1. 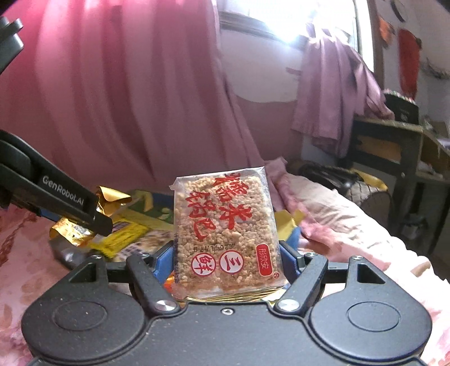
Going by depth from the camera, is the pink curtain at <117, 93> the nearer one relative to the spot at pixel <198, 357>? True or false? False
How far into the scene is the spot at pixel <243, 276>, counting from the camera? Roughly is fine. 12cm
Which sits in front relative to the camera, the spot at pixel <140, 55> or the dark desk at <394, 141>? The spot at pixel <140, 55>
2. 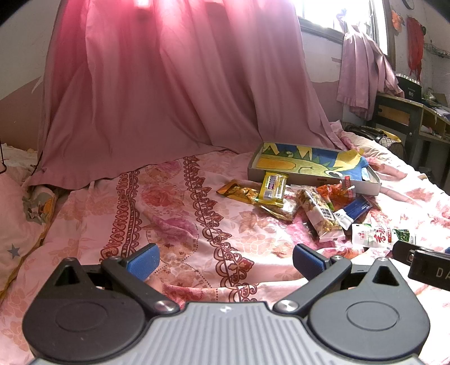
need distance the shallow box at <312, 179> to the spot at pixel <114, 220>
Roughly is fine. 46cm
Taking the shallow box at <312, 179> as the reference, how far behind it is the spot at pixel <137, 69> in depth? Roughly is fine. 10cm
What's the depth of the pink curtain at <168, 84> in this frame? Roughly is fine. 62cm
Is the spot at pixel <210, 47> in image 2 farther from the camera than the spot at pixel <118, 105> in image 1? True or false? True
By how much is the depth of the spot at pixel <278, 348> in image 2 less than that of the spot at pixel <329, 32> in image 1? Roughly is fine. 56cm
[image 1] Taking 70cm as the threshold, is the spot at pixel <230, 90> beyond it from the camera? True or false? False
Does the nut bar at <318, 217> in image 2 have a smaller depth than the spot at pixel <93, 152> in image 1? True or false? True
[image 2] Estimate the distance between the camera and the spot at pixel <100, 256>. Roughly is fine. 27cm
